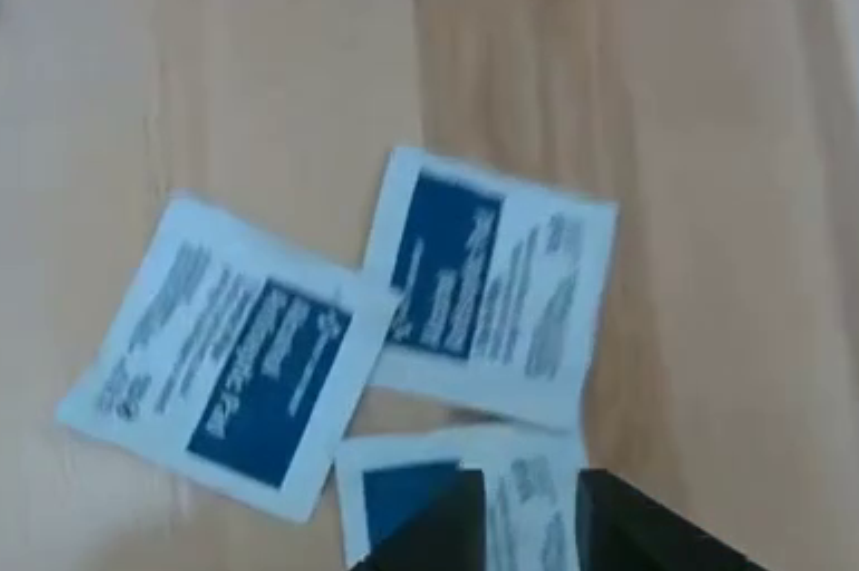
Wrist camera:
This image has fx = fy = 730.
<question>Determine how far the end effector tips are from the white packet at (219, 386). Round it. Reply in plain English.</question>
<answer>The white packet at (219, 386) lies roughly 0.07m from the fingertips.</answer>
